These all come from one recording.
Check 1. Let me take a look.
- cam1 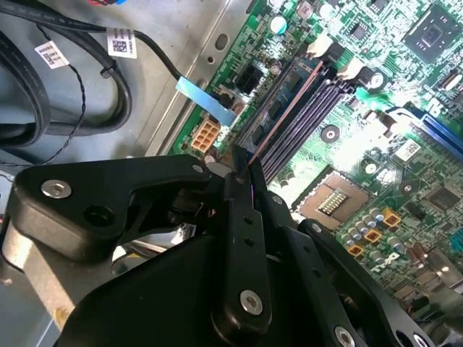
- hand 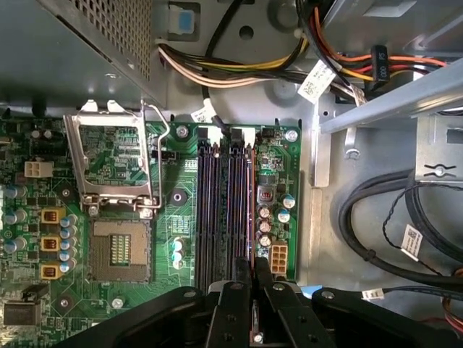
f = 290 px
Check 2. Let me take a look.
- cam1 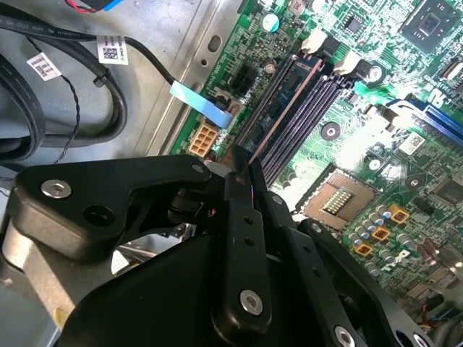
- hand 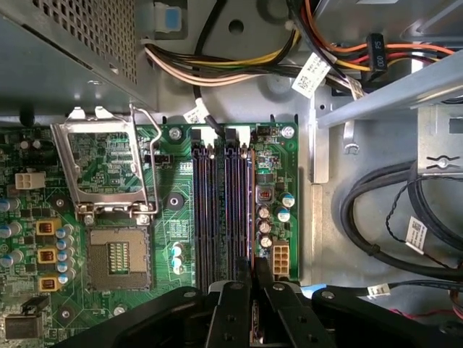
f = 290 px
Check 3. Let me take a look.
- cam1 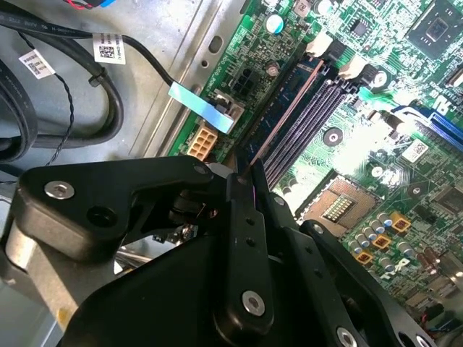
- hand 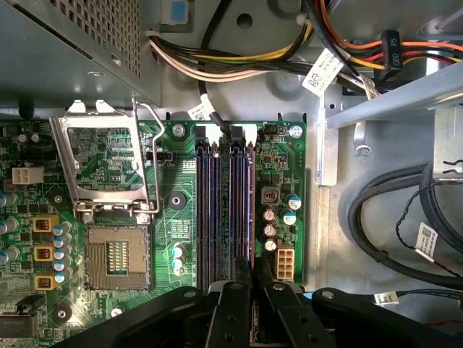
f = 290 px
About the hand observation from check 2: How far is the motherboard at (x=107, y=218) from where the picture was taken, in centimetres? 18.4 centimetres
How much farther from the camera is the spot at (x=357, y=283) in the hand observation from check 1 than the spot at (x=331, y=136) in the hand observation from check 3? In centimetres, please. 2.8 centimetres
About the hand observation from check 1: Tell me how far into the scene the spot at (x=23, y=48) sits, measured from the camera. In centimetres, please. 9.4 centimetres
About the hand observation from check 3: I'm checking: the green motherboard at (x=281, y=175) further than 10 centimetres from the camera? Yes
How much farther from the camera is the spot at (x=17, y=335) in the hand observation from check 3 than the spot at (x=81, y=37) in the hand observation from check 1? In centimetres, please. 9.7 centimetres
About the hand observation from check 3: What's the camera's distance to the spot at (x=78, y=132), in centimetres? 17.4 centimetres
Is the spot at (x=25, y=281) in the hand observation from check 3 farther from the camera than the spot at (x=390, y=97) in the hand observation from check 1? Yes
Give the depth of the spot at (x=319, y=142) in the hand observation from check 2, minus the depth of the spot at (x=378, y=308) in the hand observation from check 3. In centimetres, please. 9.3 centimetres
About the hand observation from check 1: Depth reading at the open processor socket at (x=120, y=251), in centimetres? 19.0 centimetres
